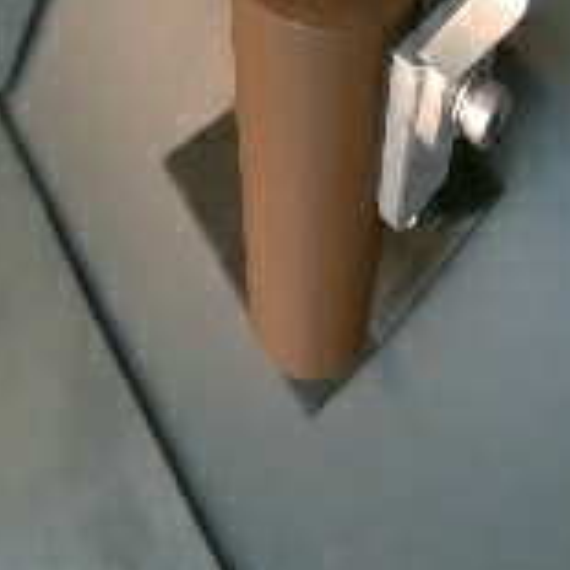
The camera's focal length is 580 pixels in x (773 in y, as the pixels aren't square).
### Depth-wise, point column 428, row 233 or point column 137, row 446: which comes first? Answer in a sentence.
Looking at point column 428, row 233 and point column 137, row 446, the camera sits closer to point column 428, row 233.

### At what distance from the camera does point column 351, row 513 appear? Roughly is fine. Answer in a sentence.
Relative to the camera, point column 351, row 513 sits at a depth of 12 inches.

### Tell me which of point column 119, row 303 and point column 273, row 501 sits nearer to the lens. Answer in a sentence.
In the depth comparison of point column 119, row 303 and point column 273, row 501, the closer one is point column 273, row 501.

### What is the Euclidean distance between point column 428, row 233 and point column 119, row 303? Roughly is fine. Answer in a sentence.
The vector from point column 428, row 233 to point column 119, row 303 has a length of 8 inches.

